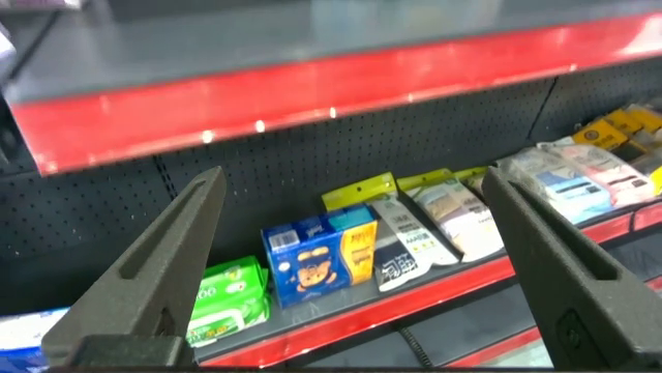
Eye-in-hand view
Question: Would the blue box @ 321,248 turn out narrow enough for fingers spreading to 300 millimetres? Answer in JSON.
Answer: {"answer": true}

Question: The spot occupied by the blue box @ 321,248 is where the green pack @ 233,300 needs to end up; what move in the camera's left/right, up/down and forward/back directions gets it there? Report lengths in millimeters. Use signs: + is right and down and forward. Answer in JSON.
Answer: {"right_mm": 118, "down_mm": -68, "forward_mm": 22}

